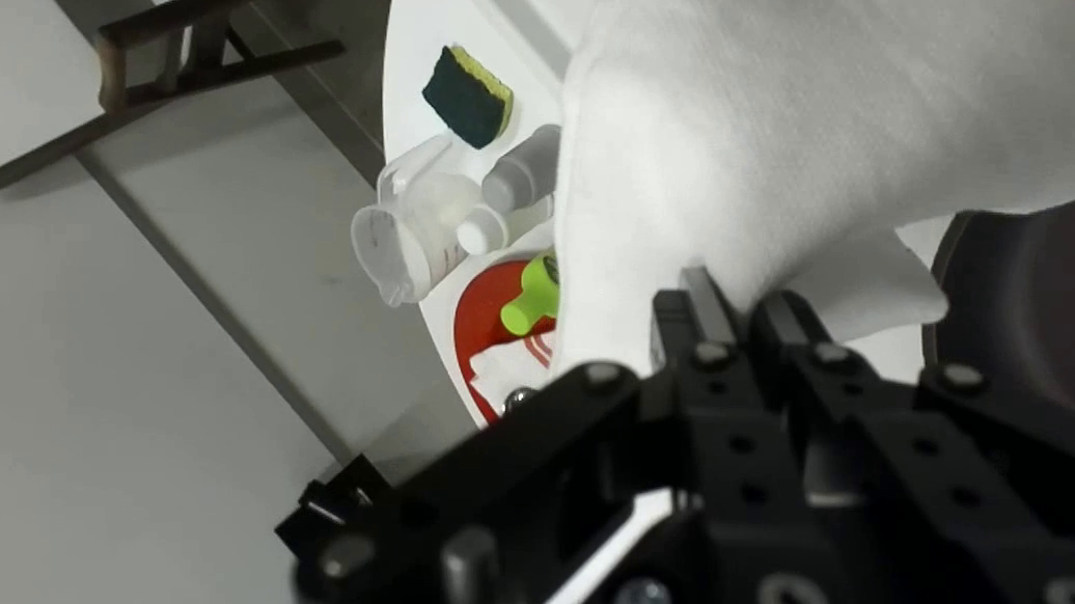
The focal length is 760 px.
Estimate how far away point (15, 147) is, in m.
1.305
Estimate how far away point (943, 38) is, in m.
0.163
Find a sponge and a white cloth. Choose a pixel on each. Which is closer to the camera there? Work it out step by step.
Sponge: at (468, 95), depth ≈ 55.4 cm
White cloth: at (883, 54), depth ≈ 16.3 cm
Comparison: 16.3 < 55.4
Closer: white cloth
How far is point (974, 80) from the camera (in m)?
0.160
